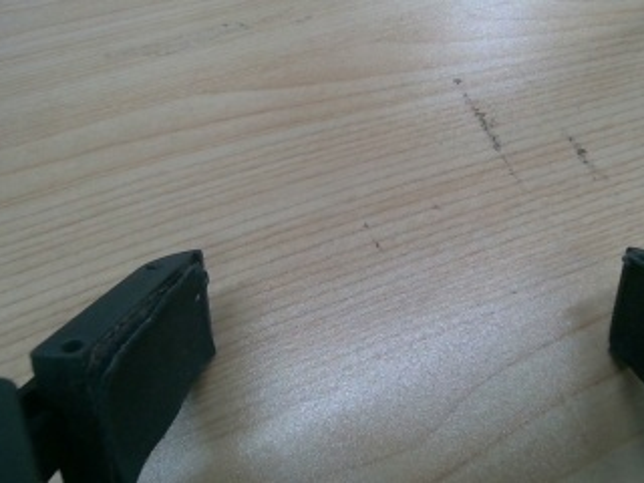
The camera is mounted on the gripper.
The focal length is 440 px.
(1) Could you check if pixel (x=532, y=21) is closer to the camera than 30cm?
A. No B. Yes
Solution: B
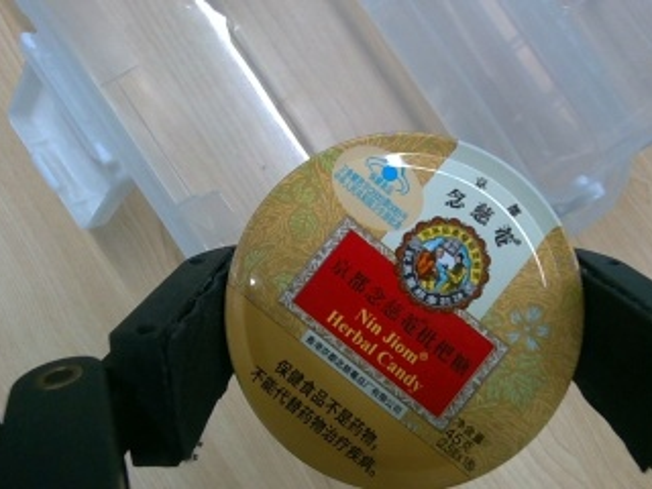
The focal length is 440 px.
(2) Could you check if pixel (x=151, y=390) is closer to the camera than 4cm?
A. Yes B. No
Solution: B
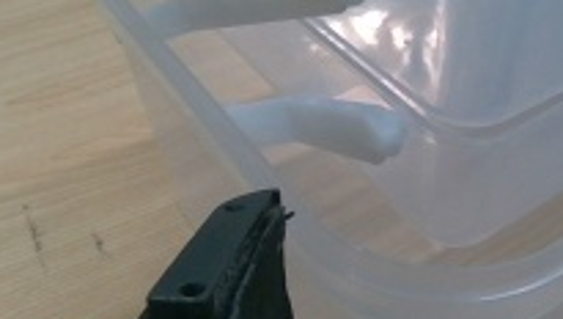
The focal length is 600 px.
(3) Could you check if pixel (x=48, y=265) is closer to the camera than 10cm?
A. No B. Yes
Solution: A
